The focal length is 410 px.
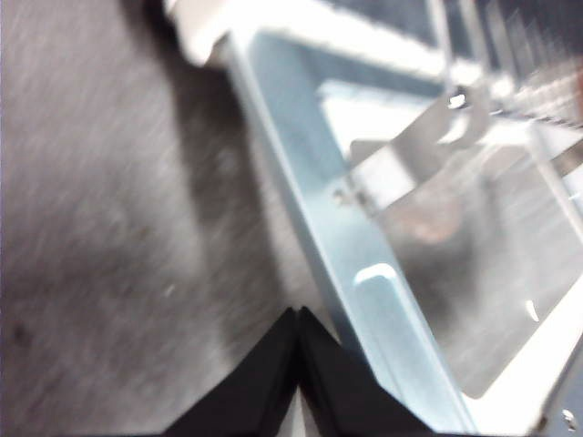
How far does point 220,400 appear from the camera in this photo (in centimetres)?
7.6

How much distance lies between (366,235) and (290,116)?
48 mm

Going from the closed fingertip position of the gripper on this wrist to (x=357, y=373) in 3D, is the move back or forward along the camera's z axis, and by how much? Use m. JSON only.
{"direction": "back", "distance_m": 0.042}

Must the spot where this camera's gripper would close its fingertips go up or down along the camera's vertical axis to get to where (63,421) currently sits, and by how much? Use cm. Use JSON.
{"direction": "down", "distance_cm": 2.3}

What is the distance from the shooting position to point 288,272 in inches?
6.81

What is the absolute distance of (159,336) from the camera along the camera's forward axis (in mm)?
130

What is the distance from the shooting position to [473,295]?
270mm

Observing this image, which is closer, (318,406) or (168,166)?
(318,406)

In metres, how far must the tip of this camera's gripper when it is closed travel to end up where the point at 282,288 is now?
0.047

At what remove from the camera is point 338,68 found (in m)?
0.179

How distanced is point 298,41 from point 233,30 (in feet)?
0.119

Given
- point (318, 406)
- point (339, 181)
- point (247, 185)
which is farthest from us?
point (247, 185)

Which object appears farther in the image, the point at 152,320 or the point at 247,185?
the point at 247,185

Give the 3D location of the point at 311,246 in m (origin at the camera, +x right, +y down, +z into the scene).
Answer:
(0.004, 0.008, 0.123)

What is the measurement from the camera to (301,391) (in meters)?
0.110

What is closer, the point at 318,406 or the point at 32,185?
the point at 318,406

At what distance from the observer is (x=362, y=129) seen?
0.184m

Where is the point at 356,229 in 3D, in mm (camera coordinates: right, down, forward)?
(19, 4, 136)

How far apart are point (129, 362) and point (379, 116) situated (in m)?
0.146

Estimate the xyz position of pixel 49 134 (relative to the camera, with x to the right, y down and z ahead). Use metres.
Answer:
(-0.071, -0.024, 0.118)

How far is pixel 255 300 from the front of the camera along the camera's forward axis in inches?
6.23

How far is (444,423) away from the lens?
0.130 metres

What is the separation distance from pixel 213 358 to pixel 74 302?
1.92 inches

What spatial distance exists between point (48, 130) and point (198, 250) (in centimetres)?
5.8

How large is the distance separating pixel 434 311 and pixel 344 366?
6.53 inches

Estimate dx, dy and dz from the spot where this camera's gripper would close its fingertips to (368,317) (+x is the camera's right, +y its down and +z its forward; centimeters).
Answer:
(2.0, 0.0, 0.1)

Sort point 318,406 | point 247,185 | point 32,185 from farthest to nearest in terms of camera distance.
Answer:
point 247,185 → point 32,185 → point 318,406
